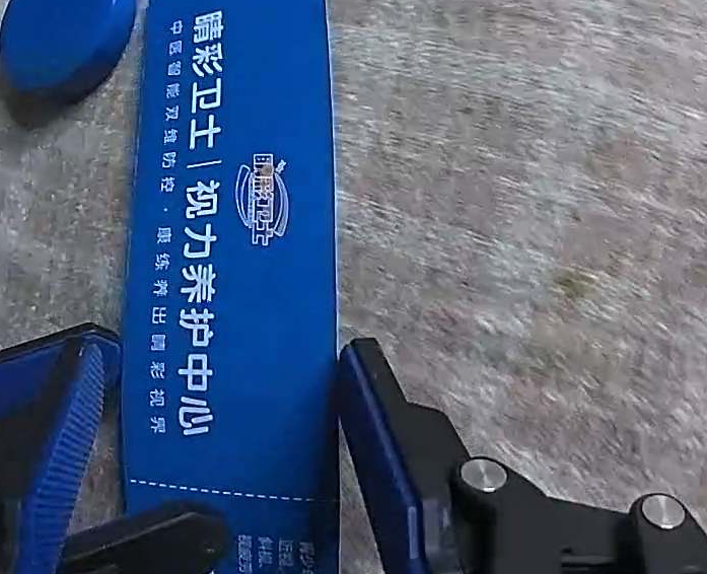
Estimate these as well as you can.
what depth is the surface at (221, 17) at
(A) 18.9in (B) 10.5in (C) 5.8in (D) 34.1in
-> C
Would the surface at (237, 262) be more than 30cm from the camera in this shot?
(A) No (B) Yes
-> A
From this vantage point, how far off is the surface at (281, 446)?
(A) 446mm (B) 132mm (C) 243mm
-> B
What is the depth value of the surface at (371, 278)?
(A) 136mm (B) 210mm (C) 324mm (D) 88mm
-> A
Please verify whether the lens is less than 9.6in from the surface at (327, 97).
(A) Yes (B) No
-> A
